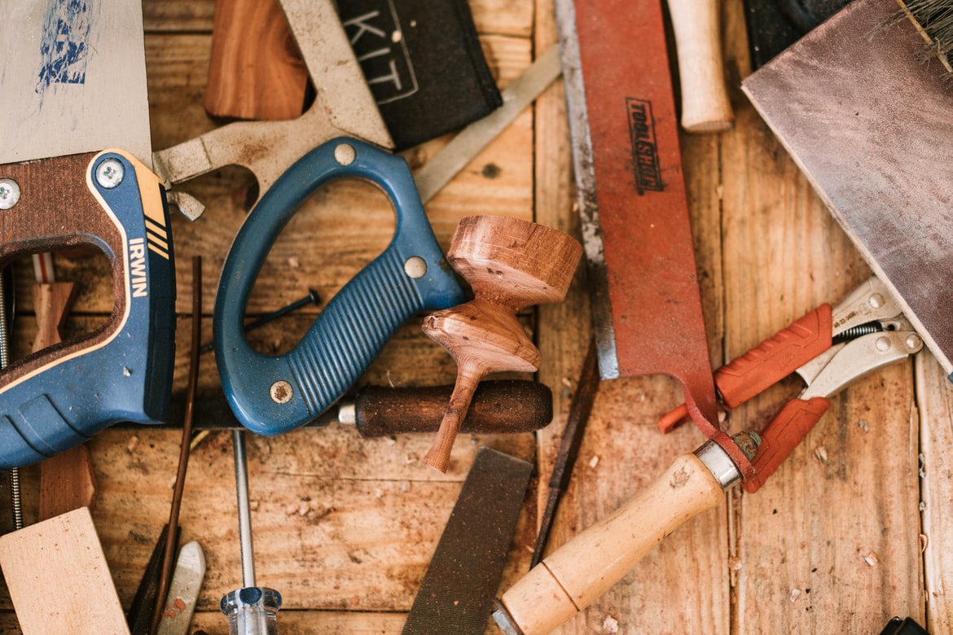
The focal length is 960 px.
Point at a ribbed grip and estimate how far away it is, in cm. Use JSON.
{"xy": [347, 313], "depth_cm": 40.6}
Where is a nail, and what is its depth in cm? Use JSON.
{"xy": [276, 314], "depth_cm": 43.0}
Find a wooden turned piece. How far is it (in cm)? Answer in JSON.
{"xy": [495, 305], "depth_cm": 39.2}
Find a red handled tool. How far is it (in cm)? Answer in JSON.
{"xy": [817, 364], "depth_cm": 41.7}
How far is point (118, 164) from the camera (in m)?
0.38
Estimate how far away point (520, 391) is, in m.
0.40
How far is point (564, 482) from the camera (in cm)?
42.6
